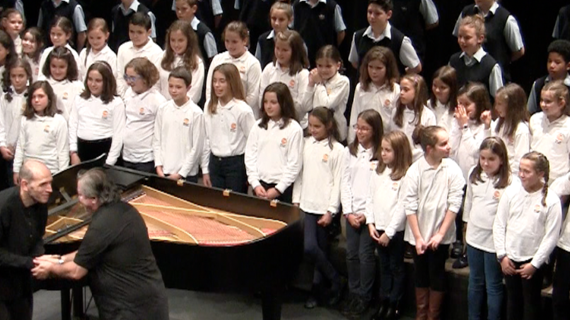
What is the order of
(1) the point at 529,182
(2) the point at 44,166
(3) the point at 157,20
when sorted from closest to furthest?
(2) the point at 44,166 < (1) the point at 529,182 < (3) the point at 157,20

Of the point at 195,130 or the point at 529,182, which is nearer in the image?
the point at 529,182

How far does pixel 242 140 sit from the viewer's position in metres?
7.80

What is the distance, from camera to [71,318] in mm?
7051

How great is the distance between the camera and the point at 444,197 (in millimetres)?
6975

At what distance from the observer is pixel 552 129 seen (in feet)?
22.7

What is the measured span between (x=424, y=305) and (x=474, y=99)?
4.61ft

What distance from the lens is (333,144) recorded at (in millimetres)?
7444

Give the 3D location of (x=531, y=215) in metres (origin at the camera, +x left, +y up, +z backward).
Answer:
(-1.48, -0.33, -6.51)

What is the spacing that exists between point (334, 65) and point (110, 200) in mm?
2734

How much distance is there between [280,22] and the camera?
8.00 m

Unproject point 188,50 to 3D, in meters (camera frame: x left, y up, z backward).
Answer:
(0.74, 0.83, -8.28)

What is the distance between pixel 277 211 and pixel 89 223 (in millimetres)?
1267

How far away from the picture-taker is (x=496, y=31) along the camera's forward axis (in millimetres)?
7679

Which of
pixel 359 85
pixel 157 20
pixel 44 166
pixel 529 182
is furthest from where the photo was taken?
pixel 157 20

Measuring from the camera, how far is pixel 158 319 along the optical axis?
5.26 m

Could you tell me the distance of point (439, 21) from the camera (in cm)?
872

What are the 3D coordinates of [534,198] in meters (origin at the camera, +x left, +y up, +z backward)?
(-1.50, -0.23, -6.53)

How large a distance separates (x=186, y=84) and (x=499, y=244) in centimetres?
256

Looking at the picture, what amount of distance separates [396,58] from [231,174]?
1.45 meters

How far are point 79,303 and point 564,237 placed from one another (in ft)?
10.2

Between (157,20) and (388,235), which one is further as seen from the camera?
(157,20)

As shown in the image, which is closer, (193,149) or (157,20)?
(193,149)
